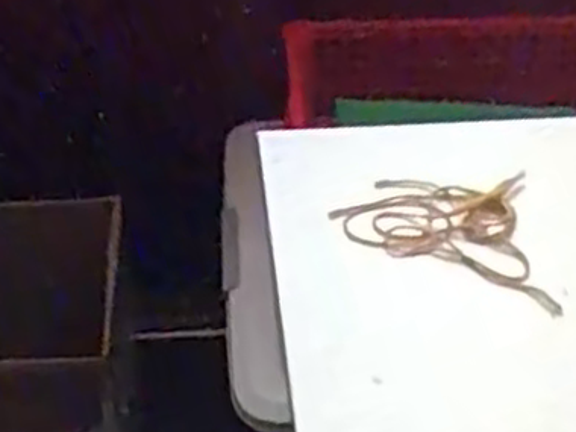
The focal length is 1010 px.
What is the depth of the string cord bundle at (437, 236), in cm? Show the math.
Edge pixels: (330, 219), (560, 305)
Actual size ≈ 13.7 cm
Size in pixels = √((560 - 330)² + (305 - 219)²) = 246 px
Depth = focal length · actual size / size in pixels = 1010 · 13.7 / 246 = 56.2 cm
